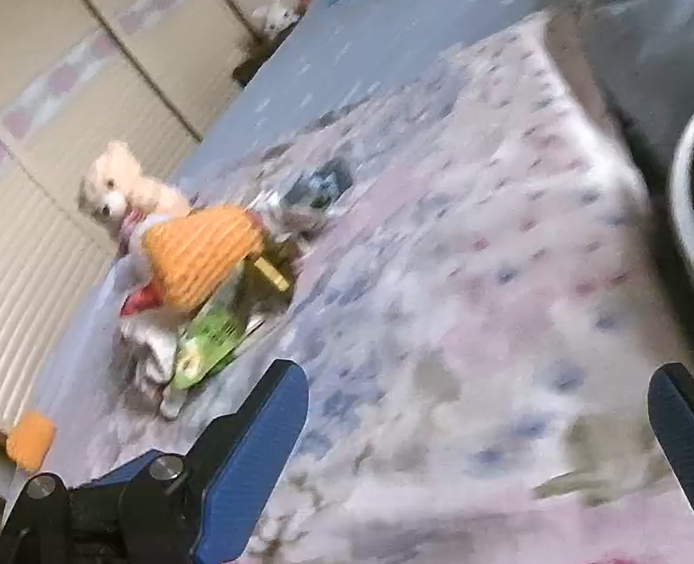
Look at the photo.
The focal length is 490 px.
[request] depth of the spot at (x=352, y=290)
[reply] 294 millimetres
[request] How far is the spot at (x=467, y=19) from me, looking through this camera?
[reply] 748 millimetres
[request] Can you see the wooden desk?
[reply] Nope
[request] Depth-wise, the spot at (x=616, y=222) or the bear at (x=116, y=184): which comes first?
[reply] The spot at (x=616, y=222)
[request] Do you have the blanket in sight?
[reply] Yep
